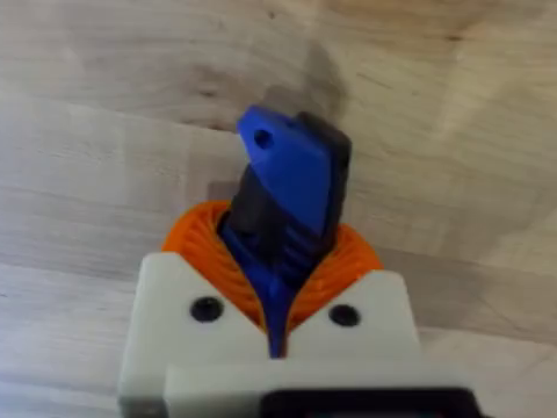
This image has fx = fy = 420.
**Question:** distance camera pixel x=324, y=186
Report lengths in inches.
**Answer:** 6.8 in

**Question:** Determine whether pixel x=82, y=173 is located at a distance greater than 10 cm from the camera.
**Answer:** Yes

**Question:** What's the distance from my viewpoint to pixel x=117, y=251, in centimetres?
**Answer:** 23.0 cm

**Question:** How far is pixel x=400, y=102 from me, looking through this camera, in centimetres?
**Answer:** 20.3 cm

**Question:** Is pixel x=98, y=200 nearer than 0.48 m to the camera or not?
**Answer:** Yes

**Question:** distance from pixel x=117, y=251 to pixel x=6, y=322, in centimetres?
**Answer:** 8.5 cm

